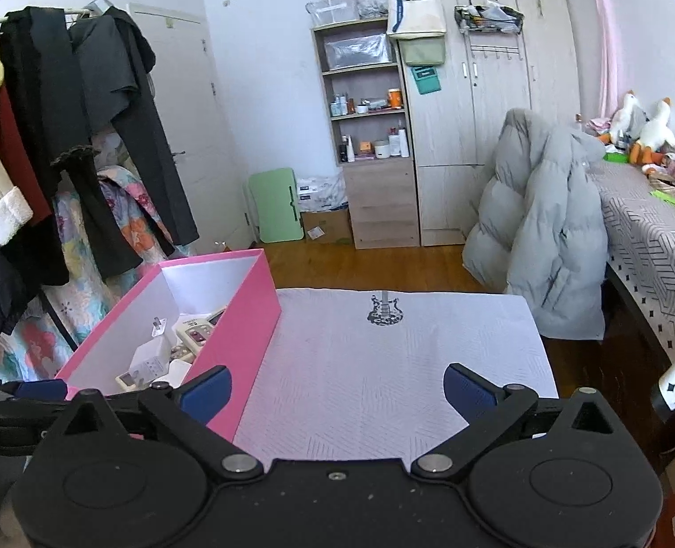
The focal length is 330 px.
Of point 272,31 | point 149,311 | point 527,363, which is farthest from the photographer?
point 272,31

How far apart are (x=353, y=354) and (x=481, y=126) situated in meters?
1.819

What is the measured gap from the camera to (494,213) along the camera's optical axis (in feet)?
3.133

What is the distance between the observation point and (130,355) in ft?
1.351

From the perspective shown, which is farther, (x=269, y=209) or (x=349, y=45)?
(x=269, y=209)

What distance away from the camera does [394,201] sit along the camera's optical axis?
2.074 meters

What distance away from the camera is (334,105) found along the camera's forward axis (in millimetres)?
1888

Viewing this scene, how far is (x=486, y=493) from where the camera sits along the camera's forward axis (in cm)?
4.3

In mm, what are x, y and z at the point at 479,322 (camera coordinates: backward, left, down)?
(-420, -195, 65)

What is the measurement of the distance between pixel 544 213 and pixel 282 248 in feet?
6.829

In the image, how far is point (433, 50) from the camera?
145.0 cm

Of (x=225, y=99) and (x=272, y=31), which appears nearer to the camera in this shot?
(x=272, y=31)

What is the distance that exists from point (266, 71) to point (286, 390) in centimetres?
231.1

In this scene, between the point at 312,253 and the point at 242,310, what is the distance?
2003 millimetres

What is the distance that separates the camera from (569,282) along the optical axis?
74.2cm

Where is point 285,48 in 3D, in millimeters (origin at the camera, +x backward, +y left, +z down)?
(-1880, 361, -1571)

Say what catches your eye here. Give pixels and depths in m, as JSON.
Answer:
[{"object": "box", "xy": [239, 341], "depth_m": 0.367}, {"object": "cloth", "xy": [385, 363], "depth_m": 0.388}]

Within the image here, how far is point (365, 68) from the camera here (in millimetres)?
1690
